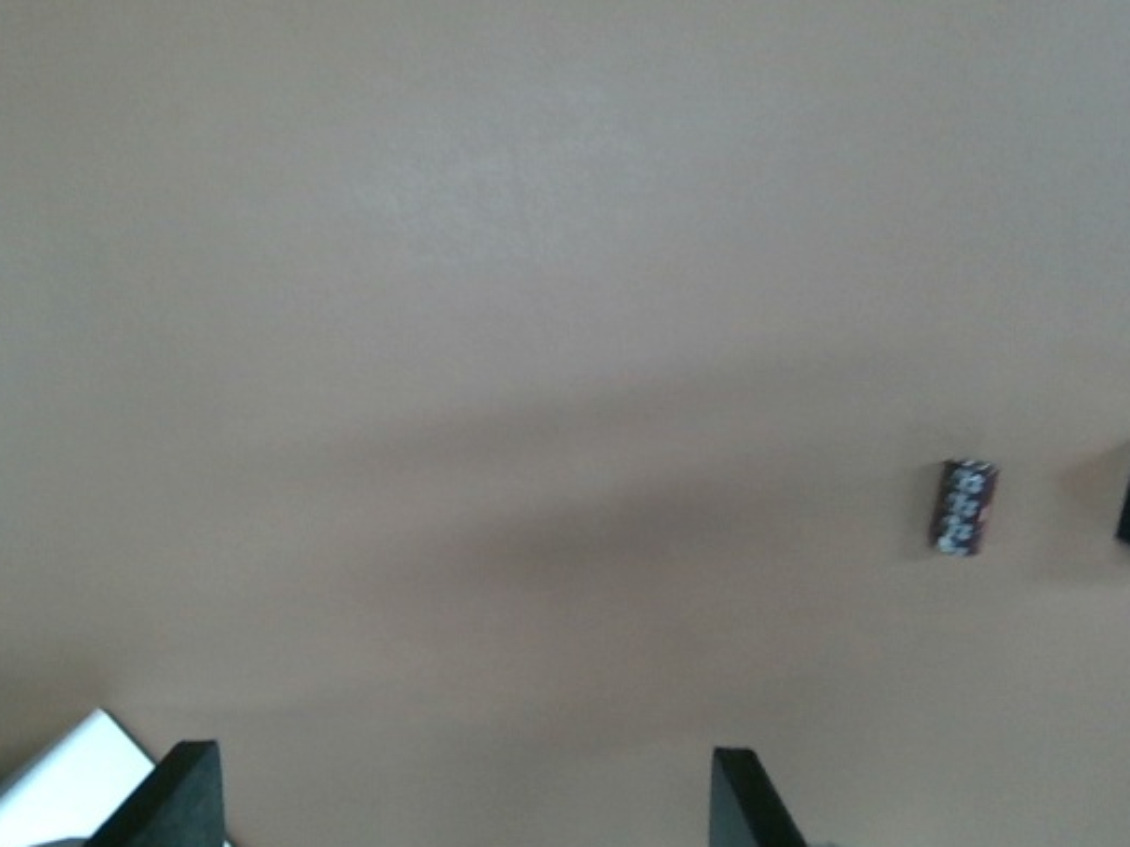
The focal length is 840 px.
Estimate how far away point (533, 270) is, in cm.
54.2
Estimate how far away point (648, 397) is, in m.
0.560
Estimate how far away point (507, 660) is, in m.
0.603
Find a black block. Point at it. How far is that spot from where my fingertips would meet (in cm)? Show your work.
Where the fingertips would meet: at (474, 768), depth ≈ 16.4 cm
Black block: at (967, 505), depth ≈ 55.1 cm
Ahead = object depth − fingertip depth = 55.1 − 16.4 = 38.7 cm
Right of the fingertips ≈ 30.1 cm
Down from the fingertips ≈ -3.3 cm
Total distance = √(ahead² + right² + down²) = √(38.7² + 30.1² + (-3.3)²) = 49.1 cm
